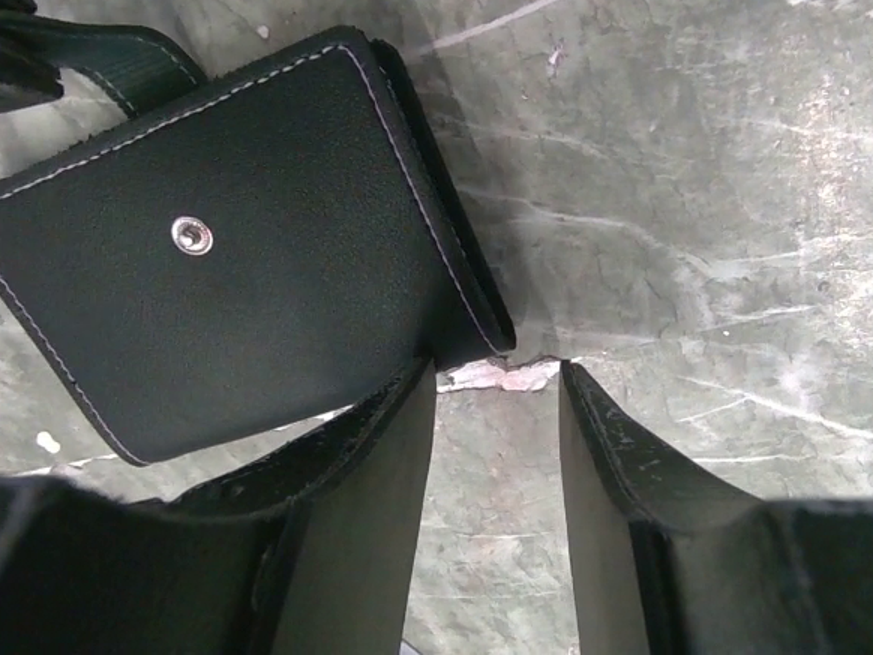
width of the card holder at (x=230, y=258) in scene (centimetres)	7.5
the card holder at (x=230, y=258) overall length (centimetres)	10.6
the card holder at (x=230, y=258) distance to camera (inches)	5.5
